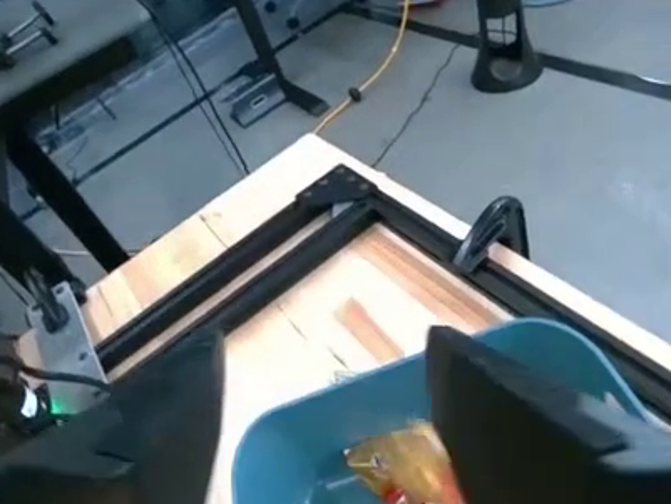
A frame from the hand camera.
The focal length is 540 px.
Tell me the distance between the spot at (x=281, y=102) and the blue bin at (x=546, y=347). -> 229.2 centimetres.
How far is the spot at (x=104, y=421) to the spot at (x=107, y=208)? -> 246.5 centimetres.
Given the spot at (x=337, y=81) and the blue bin at (x=546, y=347), return the one closer to the camera. -> The blue bin at (x=546, y=347).
Which is farther away in this picture, the spot at (x=104, y=421) or the spot at (x=281, y=102)? -> The spot at (x=281, y=102).
I want to know how far the spot at (x=107, y=208) is from the camera. -> 231.6 centimetres.
Range to the spot at (x=586, y=300)? -> 38.8 centimetres.
